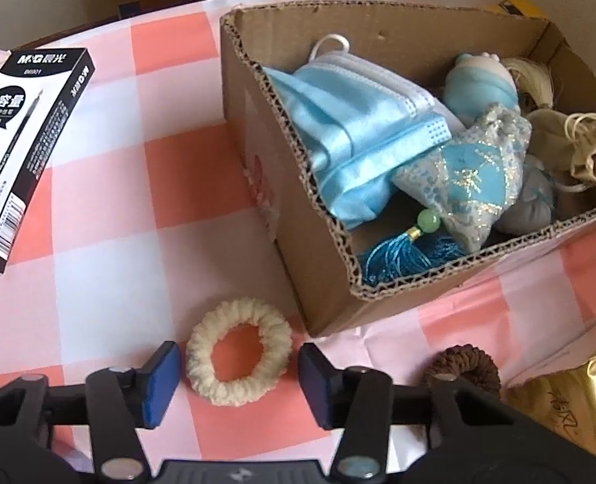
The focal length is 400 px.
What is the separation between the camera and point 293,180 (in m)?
0.129

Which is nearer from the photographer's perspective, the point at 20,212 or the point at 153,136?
the point at 20,212

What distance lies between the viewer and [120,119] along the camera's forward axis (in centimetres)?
21.0

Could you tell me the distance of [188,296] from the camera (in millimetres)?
173

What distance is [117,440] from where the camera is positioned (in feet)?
0.203

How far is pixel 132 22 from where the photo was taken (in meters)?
0.244

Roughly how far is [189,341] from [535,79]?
261 millimetres

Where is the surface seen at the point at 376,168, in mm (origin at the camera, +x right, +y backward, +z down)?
(32, -157, -29)

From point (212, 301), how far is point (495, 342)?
140mm

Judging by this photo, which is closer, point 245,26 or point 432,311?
point 245,26

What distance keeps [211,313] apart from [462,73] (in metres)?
0.183

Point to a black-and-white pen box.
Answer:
(0, 161)

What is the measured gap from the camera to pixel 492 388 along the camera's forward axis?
0.159 metres

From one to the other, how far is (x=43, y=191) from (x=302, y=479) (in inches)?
7.97

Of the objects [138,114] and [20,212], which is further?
[138,114]

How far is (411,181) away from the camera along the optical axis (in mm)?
161

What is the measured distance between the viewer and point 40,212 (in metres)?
0.181

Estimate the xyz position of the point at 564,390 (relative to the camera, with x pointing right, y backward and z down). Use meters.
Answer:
(0.111, -0.129, 0.058)
